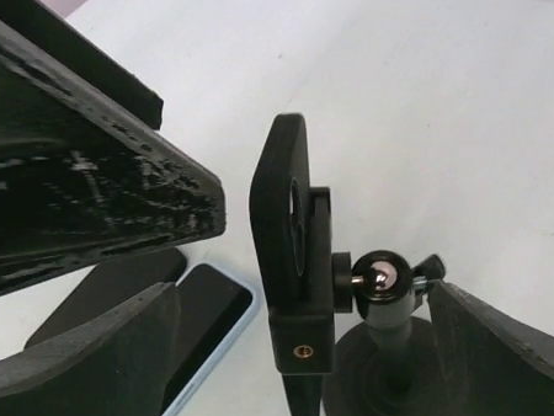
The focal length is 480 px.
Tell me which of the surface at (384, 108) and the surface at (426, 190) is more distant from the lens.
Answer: the surface at (384, 108)
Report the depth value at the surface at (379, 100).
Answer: 20.3 in
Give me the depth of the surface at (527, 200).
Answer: 16.0 in
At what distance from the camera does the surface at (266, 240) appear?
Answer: 6.8 in
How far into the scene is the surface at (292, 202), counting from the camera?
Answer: 7.1 in
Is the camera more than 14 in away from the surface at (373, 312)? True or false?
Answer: false
